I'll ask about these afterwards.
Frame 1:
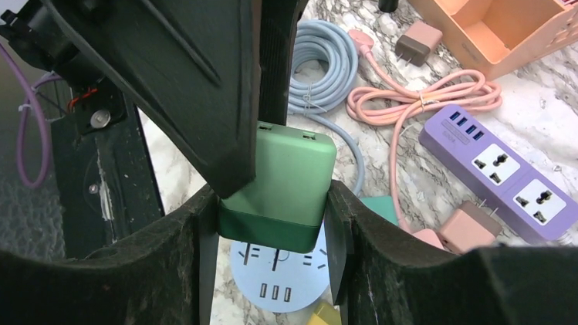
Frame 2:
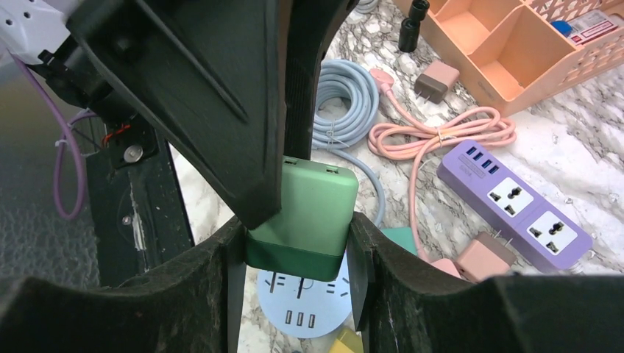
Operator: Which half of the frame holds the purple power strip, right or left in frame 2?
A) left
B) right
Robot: B) right
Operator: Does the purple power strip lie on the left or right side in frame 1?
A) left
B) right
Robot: B) right
